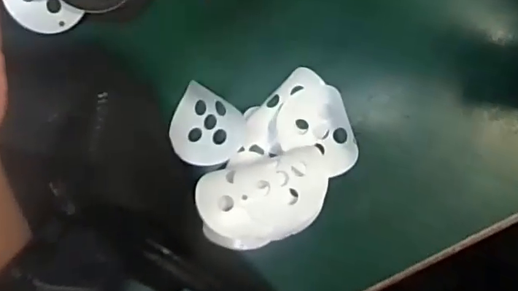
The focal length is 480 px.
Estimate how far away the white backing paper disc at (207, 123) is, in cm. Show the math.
Edges: (177, 106), (240, 147)
Actual span ≈ 5.1 cm
Span in pixels = √((240 - 177)² + (147 - 106)²) = 75 px
Distance = focal length · actual span / span in pixels = 480 · 5.1 / 75 = 32.6 cm
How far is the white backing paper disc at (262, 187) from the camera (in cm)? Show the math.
Edges: (200, 216), (328, 181)
Actual span ≈ 8.7 cm
Span in pixels = √((328 - 200)² + (216 - 181)²) = 133 px
Distance = focal length · actual span / span in pixels = 480 · 8.7 / 133 = 31.4 cm
